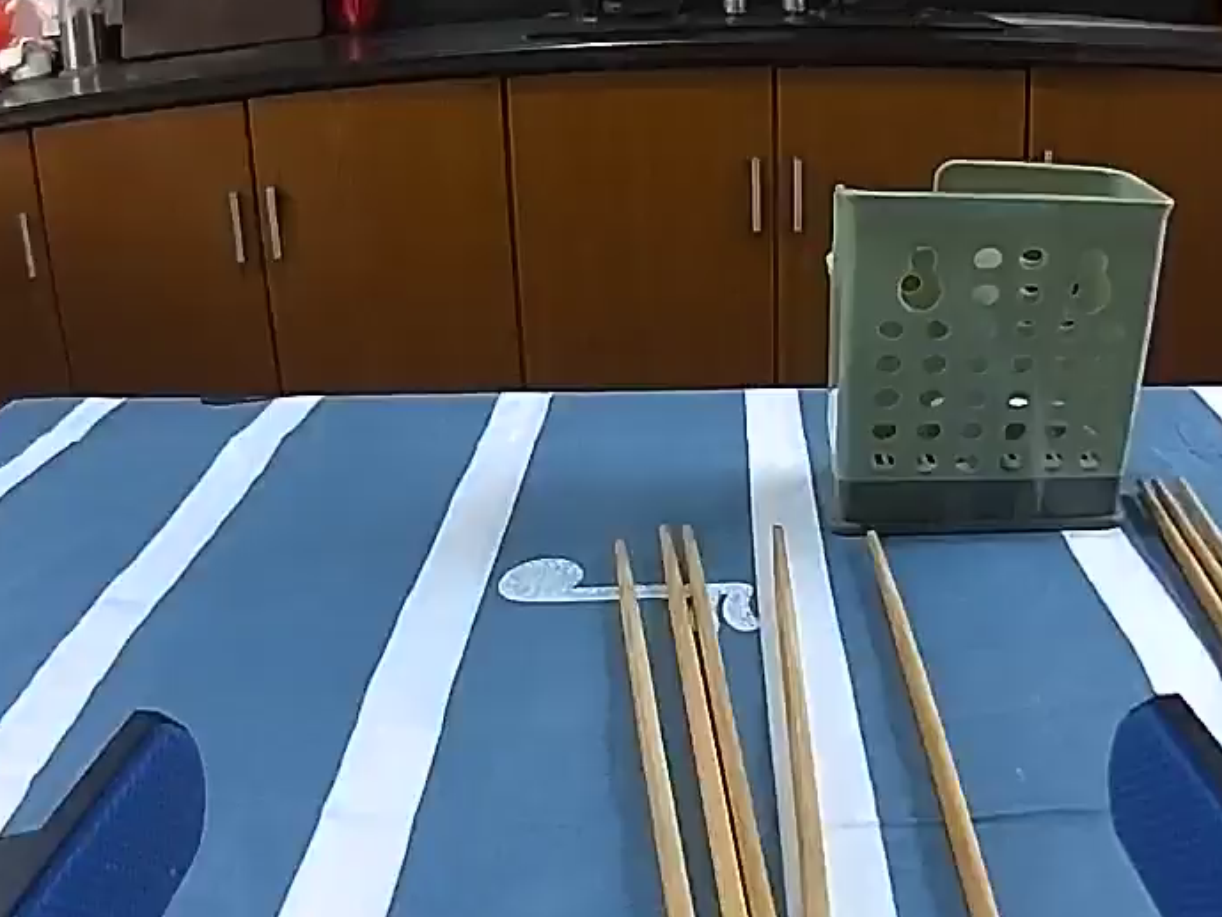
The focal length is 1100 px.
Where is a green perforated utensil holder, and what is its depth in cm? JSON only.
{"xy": [992, 309], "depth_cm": 40.4}
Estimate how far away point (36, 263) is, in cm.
151.8
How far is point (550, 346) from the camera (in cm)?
160.6
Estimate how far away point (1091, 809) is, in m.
0.282
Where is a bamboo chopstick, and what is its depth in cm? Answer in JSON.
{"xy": [637, 660], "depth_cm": 35.6}
